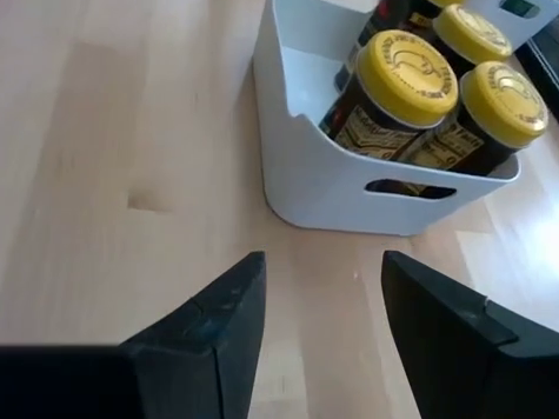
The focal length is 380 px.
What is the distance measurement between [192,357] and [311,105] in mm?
277

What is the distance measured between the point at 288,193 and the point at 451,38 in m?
0.128

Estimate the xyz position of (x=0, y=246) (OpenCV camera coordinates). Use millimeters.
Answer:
(-129, 17, 178)

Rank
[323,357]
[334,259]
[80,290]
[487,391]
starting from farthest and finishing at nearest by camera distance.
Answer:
[334,259] → [323,357] → [80,290] → [487,391]

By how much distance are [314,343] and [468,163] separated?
0.128m

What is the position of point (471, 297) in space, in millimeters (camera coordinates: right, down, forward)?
(40, 19, 80)

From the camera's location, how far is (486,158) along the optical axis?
0.652ft

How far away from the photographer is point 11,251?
0.179 metres

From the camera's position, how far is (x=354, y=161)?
175 mm

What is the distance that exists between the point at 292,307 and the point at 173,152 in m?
0.119

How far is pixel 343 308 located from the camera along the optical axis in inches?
8.73

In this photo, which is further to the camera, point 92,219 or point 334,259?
point 334,259

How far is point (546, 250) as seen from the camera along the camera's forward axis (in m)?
0.319

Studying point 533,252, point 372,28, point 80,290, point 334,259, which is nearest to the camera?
point 80,290

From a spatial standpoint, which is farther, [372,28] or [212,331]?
[372,28]

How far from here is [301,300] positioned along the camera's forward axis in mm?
216

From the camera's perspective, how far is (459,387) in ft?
0.228

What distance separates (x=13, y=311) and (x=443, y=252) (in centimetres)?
25.8

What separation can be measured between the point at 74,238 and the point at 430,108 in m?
0.178

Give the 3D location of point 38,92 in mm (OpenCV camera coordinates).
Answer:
(-143, -70, 229)

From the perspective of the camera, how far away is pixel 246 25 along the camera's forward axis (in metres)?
0.341

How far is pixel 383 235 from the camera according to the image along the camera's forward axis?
262mm

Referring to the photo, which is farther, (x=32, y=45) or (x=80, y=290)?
(x=32, y=45)
